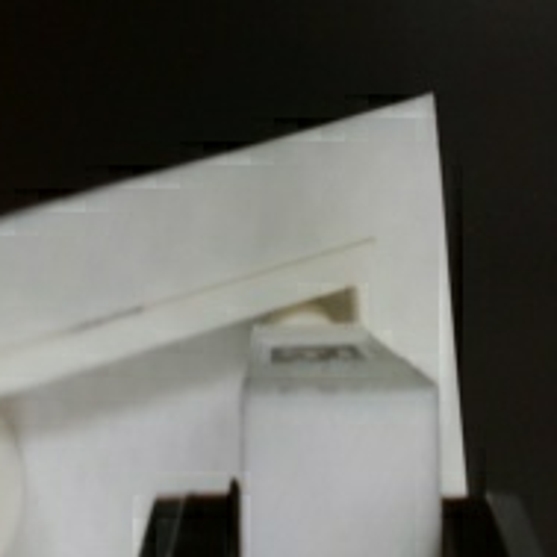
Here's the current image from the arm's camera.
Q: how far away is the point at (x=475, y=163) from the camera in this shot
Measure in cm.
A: Somewhere near 15.9 cm.
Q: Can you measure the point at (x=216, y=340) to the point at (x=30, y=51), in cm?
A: It's about 8.1 cm.
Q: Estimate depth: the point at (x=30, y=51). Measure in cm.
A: Approximately 15.9 cm.
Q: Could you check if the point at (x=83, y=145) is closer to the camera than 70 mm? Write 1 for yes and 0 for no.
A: 0
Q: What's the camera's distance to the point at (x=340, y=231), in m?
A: The depth is 0.133 m.
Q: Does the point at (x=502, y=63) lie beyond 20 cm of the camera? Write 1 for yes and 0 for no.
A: 0
